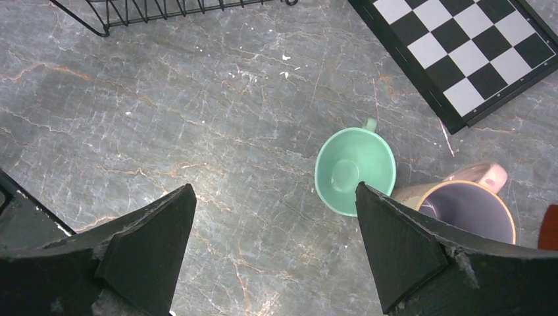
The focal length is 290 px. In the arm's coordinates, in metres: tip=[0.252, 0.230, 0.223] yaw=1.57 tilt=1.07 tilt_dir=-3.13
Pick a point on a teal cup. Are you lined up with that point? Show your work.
Teal cup: at (355, 159)
Where the gripper would land if lowered straight down: (281, 203)
Offset right in the image ≈ 0.093 m
Offset up in the image ≈ 0.053 m
Image right, in the arm's axes = (cos(yaw), sin(yaw)) = (cos(1.57), sin(1.57)) = (0.001, 1.000)
Image up, in the arm's axes = (-sin(yaw), cos(yaw)) = (-1.000, 0.001)
Move = offset right × image right + offset up × image up = 0.093 × (0.001, 1.000) + 0.053 × (-1.000, 0.001) = (-0.053, 0.093) m
Goal = tip + move = (0.252, 0.230) + (-0.053, 0.093) = (0.199, 0.323) m
Distance to move = √((-0.053)² + 0.093²) = 0.107 m
Lined up (within 0.02 m)? 0.107 ≥ 0.02, so no
